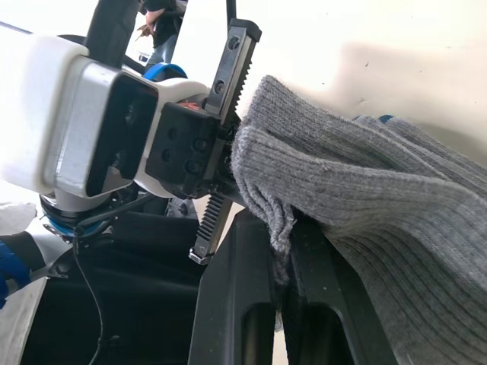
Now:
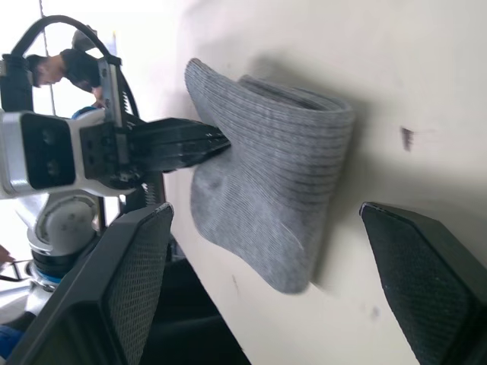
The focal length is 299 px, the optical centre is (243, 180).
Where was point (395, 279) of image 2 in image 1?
on the gripper
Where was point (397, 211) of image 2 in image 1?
on the gripper
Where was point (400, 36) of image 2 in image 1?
out of view
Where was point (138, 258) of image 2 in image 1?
on the gripper
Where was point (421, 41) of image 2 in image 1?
out of view
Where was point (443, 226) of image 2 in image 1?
on the gripper
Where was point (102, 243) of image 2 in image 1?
on the gripper
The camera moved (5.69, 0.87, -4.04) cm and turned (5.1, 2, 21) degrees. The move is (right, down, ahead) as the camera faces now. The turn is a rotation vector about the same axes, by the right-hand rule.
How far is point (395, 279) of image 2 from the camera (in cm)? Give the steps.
Match in image 1: it moves with the camera, so can't triangulate
Depth ≈ 8.1 cm
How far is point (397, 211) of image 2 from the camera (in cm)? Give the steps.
Match in image 1: it moves with the camera, so can't triangulate
Depth ≈ 8.6 cm
